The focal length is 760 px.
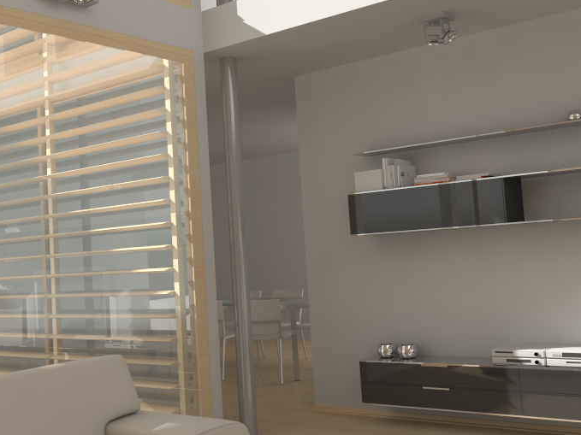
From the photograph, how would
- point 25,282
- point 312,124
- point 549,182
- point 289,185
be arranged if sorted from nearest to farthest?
point 25,282 < point 549,182 < point 312,124 < point 289,185

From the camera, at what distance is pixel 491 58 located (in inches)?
202

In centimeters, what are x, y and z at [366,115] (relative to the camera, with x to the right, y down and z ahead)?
(58, -78, 578)

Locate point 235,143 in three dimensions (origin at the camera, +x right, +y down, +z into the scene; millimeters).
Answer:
(-392, -535, 5437)

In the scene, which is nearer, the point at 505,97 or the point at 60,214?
the point at 60,214

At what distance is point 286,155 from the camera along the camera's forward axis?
11.1 metres

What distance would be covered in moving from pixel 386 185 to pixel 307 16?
4.42ft

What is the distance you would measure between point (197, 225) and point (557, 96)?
2528 mm

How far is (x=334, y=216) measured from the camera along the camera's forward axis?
597 cm

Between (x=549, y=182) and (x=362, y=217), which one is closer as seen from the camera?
(x=549, y=182)

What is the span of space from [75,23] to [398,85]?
2.36 meters

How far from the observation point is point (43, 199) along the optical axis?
4.24m

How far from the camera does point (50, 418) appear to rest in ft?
10.4

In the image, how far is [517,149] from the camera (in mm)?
5036

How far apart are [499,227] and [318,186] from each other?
1.55 meters

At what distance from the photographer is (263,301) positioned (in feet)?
24.4

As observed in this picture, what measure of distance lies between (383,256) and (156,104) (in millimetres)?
2028

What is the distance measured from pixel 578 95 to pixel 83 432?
353cm

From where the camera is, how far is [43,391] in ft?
10.5

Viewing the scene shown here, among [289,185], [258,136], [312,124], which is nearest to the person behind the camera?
[312,124]

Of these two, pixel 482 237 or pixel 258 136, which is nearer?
pixel 482 237

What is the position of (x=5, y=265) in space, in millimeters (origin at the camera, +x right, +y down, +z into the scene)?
(-1494, 249, 4042)

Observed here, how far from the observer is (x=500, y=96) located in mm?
5101
